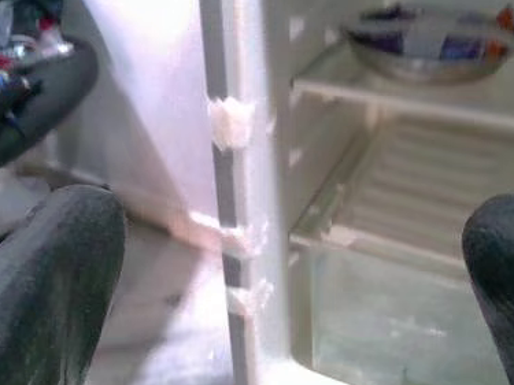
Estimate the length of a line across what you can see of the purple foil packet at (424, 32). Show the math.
Real size ≈ 14.7 cm
Edges: (353, 24), (512, 43)
Apparent size = sqrt((512 - 353)^2 + (43 - 24)^2) = 160 px
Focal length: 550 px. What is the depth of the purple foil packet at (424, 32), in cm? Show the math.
Depth = focal length * real size / apparent size = 550 * 14.7 / 160 = 50.5 cm
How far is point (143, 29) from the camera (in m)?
1.01
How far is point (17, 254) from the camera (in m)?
0.07
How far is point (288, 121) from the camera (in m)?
0.49
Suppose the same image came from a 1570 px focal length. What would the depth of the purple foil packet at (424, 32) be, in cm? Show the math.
Depth = focal length * real size / apparent size = 1570 * 14.7 / 160 = 144.2 cm
